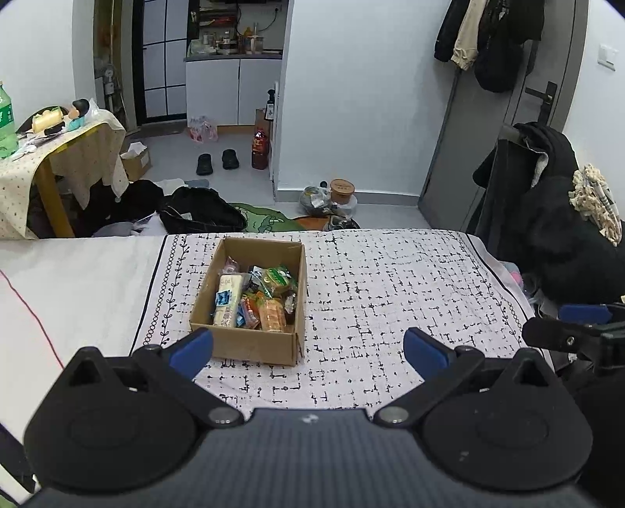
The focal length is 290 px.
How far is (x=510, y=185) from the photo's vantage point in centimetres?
58.9

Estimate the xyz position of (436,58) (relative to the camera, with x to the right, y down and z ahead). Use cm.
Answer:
(66.3, -105.2, 113.7)

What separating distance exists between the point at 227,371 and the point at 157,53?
127.86 inches

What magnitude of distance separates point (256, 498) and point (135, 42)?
3518 millimetres

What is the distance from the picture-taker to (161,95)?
8.183 ft

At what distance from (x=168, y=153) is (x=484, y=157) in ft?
7.405

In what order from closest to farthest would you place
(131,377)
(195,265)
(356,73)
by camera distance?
1. (131,377)
2. (195,265)
3. (356,73)

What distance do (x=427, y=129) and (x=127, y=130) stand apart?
2948 mm

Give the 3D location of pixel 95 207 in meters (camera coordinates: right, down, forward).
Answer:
(-1.061, -0.260, 1.139)

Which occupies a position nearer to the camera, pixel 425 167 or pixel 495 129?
pixel 495 129

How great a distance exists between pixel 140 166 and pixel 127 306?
163.8 cm

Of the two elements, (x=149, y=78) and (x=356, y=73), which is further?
(x=149, y=78)

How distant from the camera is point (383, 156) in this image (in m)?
1.573

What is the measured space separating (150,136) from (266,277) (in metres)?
2.737

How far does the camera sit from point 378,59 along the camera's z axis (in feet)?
3.847

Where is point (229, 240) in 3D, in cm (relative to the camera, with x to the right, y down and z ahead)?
(-14.9, -3.6, 52.8)

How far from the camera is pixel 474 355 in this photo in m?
0.084

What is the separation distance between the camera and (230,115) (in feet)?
7.743

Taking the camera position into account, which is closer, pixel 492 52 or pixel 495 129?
pixel 492 52

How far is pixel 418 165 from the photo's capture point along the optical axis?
1.638 meters

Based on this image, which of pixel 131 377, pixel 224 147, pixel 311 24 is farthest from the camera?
pixel 224 147

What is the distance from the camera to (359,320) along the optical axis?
53.1 cm

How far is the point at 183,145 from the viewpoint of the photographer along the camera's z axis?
7.291ft
